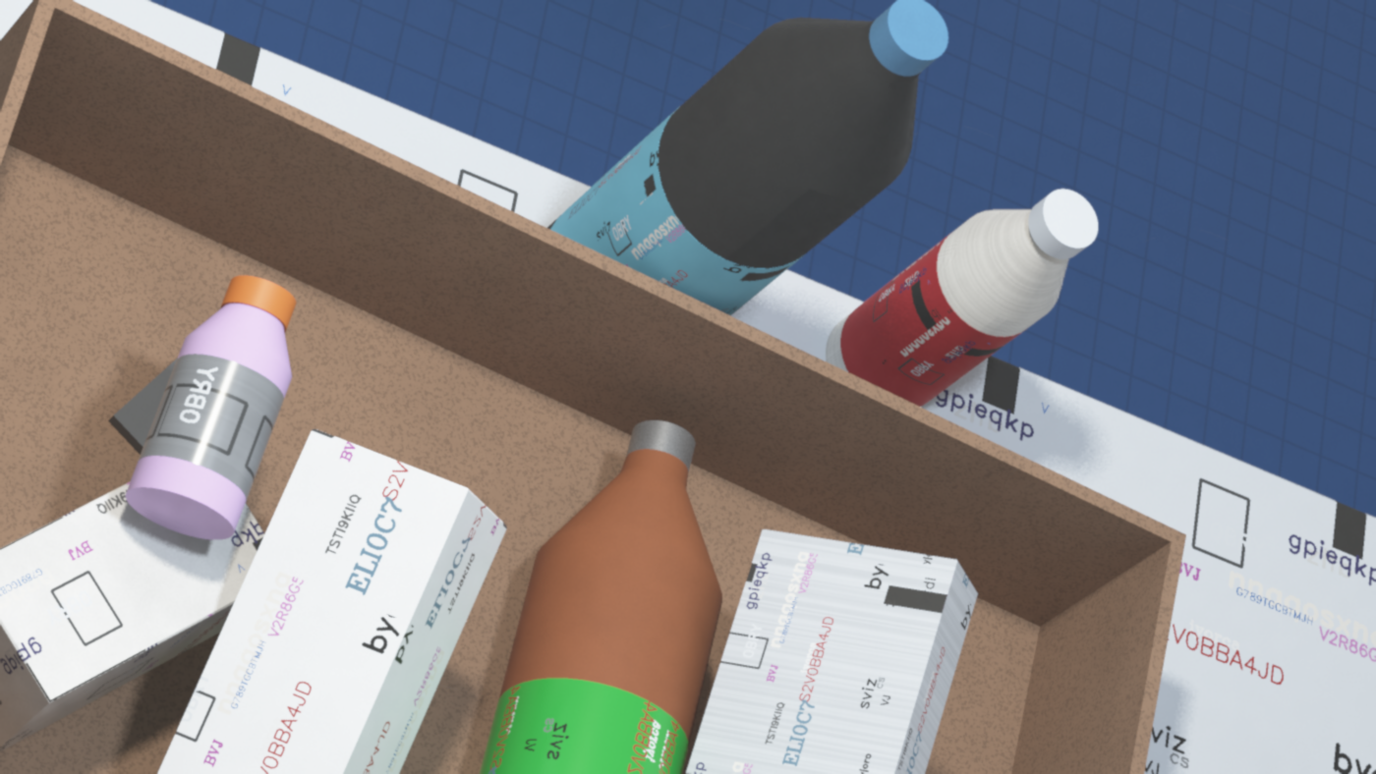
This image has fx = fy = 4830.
Okay, the spot at pixel x=1236, y=273 versus the bottle at x=963, y=298: which one's closer to the camera?
(A) the spot at pixel x=1236, y=273 (B) the bottle at x=963, y=298
=> (B)
What's the as-the-crow-flies distance from the spot at pixel x=567, y=304 to the bottle at x=963, y=298?
(A) 0.20m (B) 0.38m
=> (A)
How far into the scene is the spot at pixel x=928, y=241, counting from the camera?
(A) 5.13m (B) 3.64m (C) 7.22m (D) 10.17m
=> (B)
Say the depth of the spot at pixel x=567, y=304.
(A) 0.93m (B) 1.43m (C) 2.21m (D) 0.60m
=> (C)
How far would I have to move to get from the spot at pixel x=928, y=241 to the spot at pixel x=1236, y=273 in a straight line?
(A) 0.28m (B) 0.62m (C) 1.33m (D) 0.13m
=> (A)
Looking at this photo, what's the depth of the spot at pixel x=86, y=737?
(A) 5.37m (B) 1.31m (C) 3.35m (D) 2.10m
=> (D)
Camera-to-spot at pixel x=480, y=488 range?
(A) 2.24m (B) 4.37m
=> (A)
